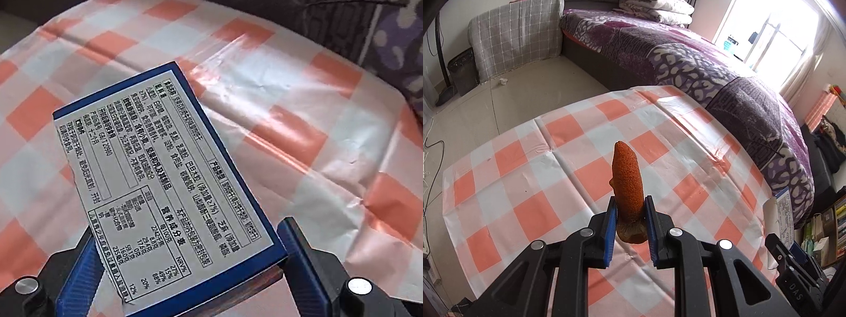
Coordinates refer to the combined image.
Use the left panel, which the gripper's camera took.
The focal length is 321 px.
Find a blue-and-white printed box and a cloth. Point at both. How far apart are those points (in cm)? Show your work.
Blue-and-white printed box: at (159, 190), depth ≈ 10.7 cm
Cloth: at (325, 138), depth ≈ 25.5 cm
Difference in the image plane ≈ 12.4 cm
Depth difference = 25.5 − 10.7 = 14.8 cm
Distance = √(difference in the image plane² + depth difference²) = √(12.4² + 14.8²) = 19.3 cm
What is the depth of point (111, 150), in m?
0.116
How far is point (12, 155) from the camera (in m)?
0.272
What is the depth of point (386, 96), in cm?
29.2
